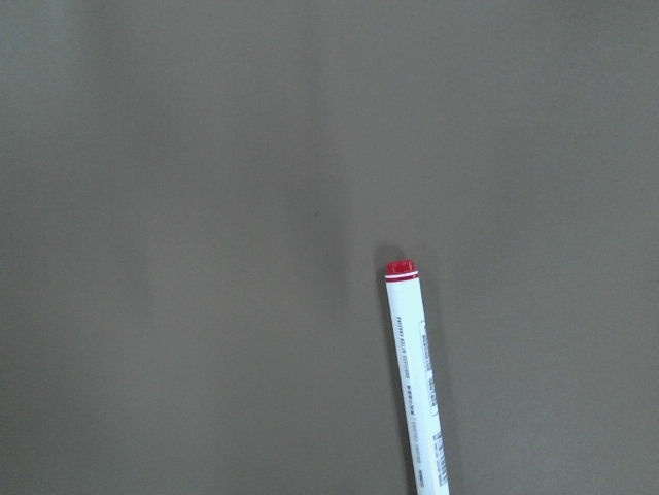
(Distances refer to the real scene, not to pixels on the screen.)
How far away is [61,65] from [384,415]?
0.728ft

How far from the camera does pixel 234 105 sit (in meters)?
0.22

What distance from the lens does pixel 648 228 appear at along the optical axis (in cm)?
22.1

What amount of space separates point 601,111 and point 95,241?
0.24 meters

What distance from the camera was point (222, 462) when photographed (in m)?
0.23

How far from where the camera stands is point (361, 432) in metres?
0.22

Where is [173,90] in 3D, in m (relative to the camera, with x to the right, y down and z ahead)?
(-0.072, -0.074, 0.222)

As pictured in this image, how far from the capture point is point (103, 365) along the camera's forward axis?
225 millimetres

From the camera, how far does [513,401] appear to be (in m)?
0.22

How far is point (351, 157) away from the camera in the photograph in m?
0.22

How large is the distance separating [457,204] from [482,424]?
10.3 centimetres

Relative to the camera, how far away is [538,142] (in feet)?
0.72

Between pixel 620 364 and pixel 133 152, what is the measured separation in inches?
9.75

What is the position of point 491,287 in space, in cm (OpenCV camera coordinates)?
(7.5, 1.7, 22.2)

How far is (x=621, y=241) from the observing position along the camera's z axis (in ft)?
0.73

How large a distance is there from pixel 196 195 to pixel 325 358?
0.319 ft

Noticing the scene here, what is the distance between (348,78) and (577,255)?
13.4cm

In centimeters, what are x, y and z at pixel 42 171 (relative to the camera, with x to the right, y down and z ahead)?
(-13.4, -3.6, 22.3)
